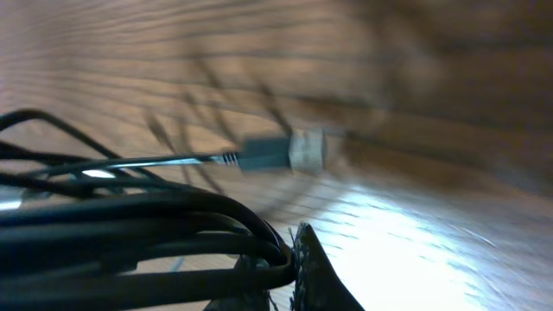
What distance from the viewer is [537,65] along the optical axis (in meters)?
0.084

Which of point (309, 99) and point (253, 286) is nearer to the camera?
point (253, 286)

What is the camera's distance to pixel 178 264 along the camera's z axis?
0.204 m

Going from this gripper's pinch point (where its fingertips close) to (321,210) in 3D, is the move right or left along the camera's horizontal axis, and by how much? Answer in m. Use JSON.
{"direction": "right", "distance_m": 0.023}

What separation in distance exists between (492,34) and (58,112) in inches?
13.83

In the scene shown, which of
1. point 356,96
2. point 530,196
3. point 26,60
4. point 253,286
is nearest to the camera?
point 253,286

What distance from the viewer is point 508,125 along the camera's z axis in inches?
3.53

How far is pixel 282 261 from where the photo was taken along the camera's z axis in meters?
0.078

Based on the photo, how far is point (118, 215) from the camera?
8.1 centimetres

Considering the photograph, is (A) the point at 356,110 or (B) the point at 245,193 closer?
(A) the point at 356,110

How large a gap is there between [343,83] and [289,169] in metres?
0.048

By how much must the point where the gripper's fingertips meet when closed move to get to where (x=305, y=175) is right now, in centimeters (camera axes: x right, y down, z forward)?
(1.5, -2.5, 3.9)

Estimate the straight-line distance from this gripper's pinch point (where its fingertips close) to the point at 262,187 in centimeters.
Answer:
5.8

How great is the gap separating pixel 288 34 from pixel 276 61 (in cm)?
1.3

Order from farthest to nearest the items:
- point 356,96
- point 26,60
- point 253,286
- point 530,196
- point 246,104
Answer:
point 26,60
point 246,104
point 356,96
point 530,196
point 253,286

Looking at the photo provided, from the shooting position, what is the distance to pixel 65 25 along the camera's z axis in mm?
251

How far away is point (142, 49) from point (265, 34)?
10.5 cm

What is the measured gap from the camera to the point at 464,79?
0.094 m

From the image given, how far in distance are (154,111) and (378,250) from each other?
0.535ft

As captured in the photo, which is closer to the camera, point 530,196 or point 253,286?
point 253,286

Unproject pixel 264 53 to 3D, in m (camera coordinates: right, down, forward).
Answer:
(-0.004, -0.049, 0.138)

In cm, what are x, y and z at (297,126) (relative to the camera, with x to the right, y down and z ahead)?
(1.1, -1.3, 13.3)

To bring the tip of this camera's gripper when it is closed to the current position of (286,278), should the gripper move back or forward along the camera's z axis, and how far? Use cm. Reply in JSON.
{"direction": "back", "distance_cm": 2.7}

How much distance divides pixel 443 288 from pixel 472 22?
0.096 m

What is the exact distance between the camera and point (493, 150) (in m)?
0.093

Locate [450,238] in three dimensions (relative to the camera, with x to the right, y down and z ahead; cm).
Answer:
(6.6, 3.2, 10.3)

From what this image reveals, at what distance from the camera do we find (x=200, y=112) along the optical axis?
0.551ft
